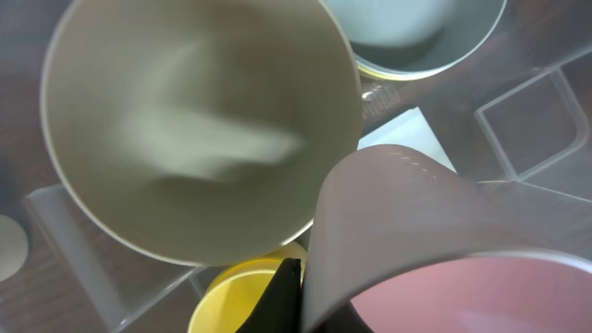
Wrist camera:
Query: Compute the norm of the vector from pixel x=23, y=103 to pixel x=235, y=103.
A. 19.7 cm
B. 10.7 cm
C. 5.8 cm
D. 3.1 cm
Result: A
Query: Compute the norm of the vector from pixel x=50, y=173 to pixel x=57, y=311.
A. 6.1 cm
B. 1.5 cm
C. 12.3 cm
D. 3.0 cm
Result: C
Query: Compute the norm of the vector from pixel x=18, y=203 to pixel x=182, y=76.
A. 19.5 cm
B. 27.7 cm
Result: A
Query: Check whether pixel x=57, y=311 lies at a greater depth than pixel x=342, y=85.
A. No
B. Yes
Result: B
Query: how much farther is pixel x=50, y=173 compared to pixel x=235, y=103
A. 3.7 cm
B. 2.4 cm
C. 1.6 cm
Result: A
